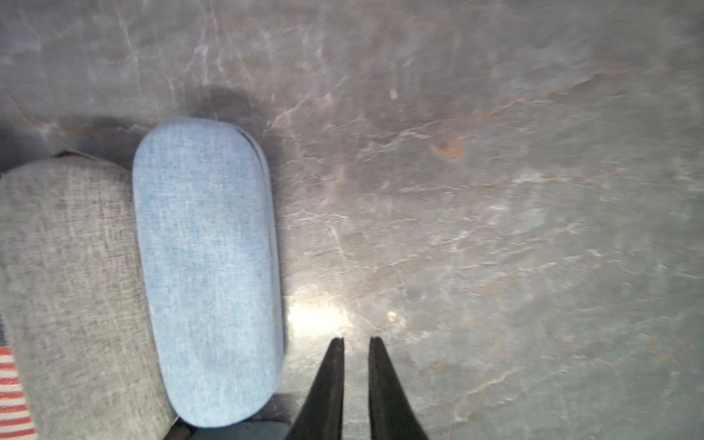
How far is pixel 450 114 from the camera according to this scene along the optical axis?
0.513ft

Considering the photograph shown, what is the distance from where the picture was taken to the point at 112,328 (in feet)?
0.401

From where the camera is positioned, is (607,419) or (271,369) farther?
(607,419)

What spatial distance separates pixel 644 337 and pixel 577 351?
0.197ft

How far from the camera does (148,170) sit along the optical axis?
109 millimetres

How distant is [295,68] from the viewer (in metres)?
0.143

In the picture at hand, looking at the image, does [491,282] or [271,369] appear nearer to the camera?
[271,369]

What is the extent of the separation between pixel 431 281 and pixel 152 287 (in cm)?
16.4

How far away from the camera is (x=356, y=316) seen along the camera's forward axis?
17.5 centimetres

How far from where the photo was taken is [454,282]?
0.178 meters

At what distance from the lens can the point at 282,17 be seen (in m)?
0.138

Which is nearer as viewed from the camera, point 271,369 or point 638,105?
point 271,369

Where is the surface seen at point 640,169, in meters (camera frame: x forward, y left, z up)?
(0.177, -0.207, 0.030)

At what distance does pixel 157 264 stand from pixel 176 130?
0.060 meters

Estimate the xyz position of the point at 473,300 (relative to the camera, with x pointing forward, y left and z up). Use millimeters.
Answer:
(181, -89, -59)

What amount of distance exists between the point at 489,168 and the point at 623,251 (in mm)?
129

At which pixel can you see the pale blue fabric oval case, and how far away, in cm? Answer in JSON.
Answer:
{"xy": [207, 266], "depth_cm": 12.2}

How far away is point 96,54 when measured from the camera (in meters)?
0.133
